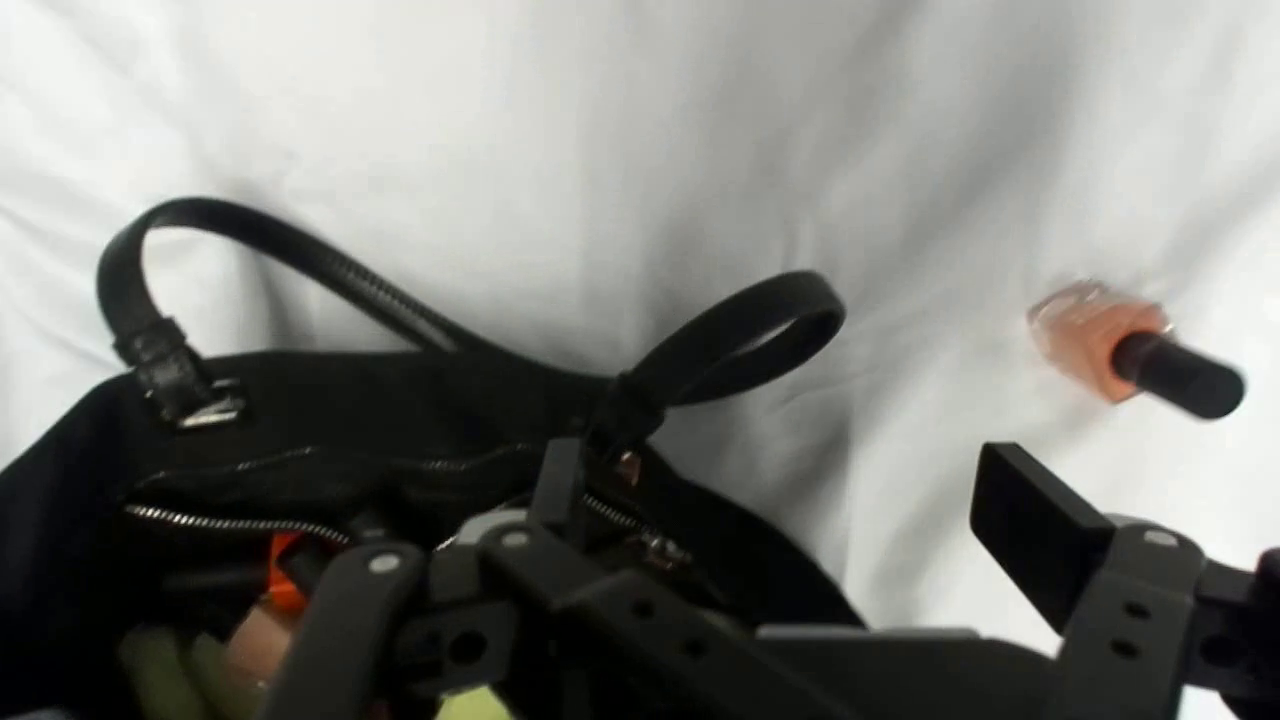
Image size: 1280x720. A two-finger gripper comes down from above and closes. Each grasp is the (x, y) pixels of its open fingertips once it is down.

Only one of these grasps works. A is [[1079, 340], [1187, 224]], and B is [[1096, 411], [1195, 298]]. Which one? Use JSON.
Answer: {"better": "B", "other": "misses"}

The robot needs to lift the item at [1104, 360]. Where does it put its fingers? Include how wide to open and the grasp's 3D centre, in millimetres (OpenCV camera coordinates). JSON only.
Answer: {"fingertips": [[1134, 424], [1166, 292]], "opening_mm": 45, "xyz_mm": [163, -1, 237]}

